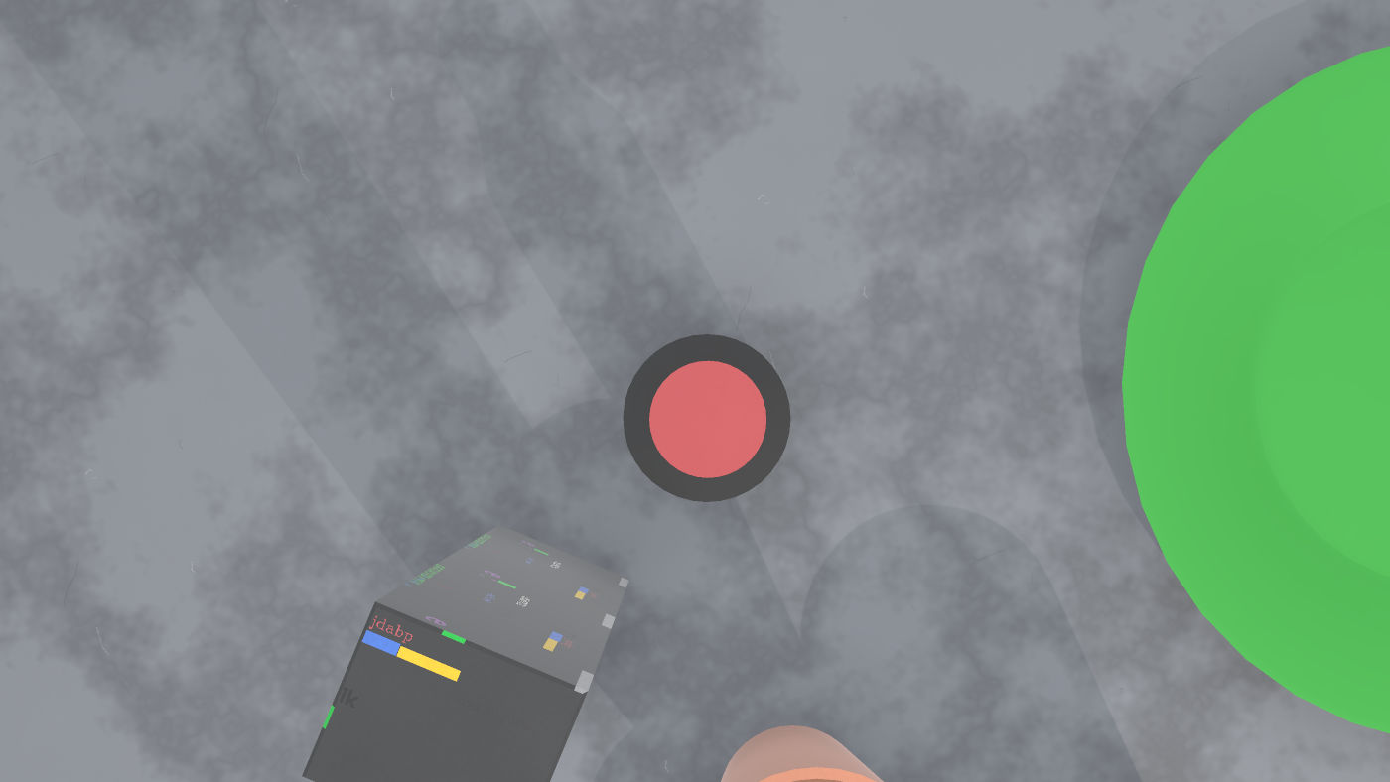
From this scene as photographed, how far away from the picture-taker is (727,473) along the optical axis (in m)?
0.37

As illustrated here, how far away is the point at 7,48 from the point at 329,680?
23.4 centimetres

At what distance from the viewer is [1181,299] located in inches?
18.06

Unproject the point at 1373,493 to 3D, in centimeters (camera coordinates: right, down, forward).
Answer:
(22.2, 3.4, 47.0)

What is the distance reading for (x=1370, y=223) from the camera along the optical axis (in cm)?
47.1

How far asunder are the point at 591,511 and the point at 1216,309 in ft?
0.70

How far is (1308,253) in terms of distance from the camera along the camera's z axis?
0.47 metres

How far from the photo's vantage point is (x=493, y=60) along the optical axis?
475 millimetres

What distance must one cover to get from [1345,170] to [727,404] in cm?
23.6

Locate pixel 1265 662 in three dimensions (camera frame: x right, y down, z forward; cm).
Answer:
(18.0, 8.6, 45.3)

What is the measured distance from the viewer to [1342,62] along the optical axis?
45.5 centimetres

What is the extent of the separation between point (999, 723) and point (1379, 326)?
0.590ft

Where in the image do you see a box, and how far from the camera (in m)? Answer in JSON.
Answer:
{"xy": [472, 668], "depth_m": 0.287}

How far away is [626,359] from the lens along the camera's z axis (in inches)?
18.66

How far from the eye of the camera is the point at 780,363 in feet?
1.55
